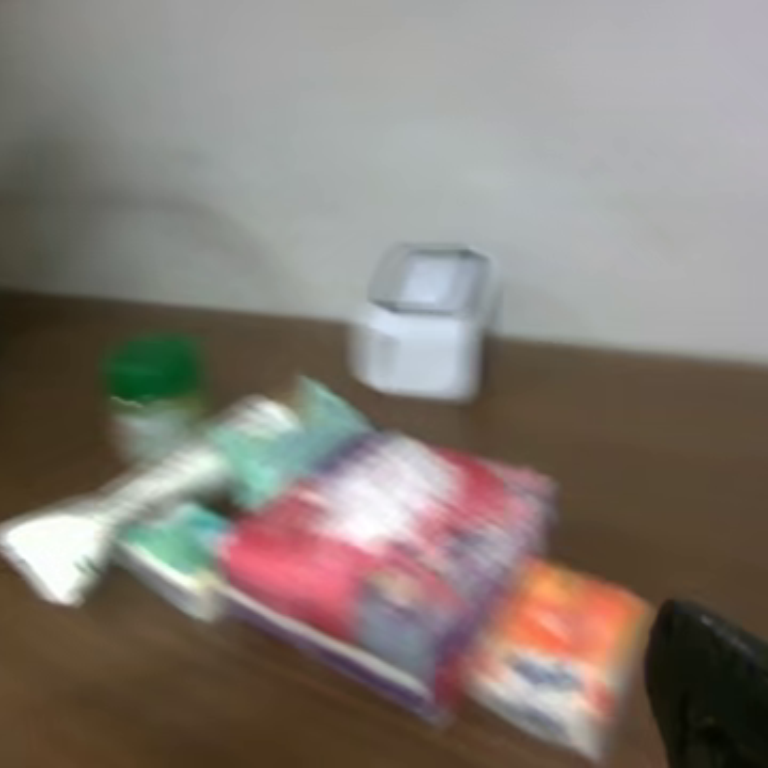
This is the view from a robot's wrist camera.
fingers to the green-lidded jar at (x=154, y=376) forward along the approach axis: 34.6 centimeters.
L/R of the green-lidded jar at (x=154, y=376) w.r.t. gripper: Left.
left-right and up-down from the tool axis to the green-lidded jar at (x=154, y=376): 9.4 centimeters left, then 11.6 centimeters down.
